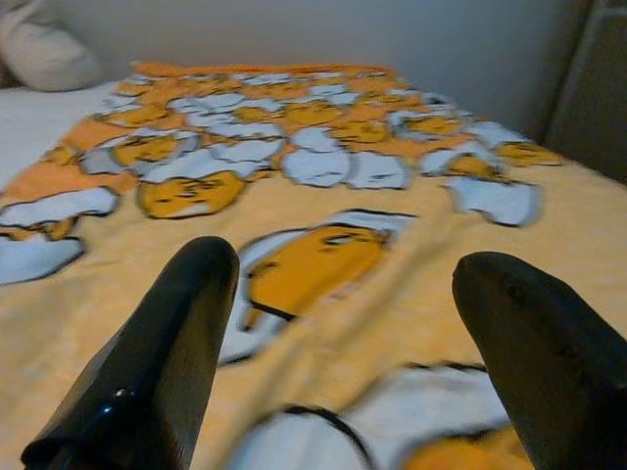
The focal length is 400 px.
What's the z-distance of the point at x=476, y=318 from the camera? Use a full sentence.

The point at x=476, y=318 is at a depth of 3.7 in.

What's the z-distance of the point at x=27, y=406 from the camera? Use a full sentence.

The point at x=27, y=406 is at a depth of 9.4 in.

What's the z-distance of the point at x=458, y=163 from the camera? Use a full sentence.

The point at x=458, y=163 is at a depth of 22.0 in.

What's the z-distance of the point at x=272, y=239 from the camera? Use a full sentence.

The point at x=272, y=239 is at a depth of 15.6 in.

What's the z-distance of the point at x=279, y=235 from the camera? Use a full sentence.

The point at x=279, y=235 is at a depth of 15.8 in.

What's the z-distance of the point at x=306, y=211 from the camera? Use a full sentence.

The point at x=306, y=211 is at a depth of 17.6 in.

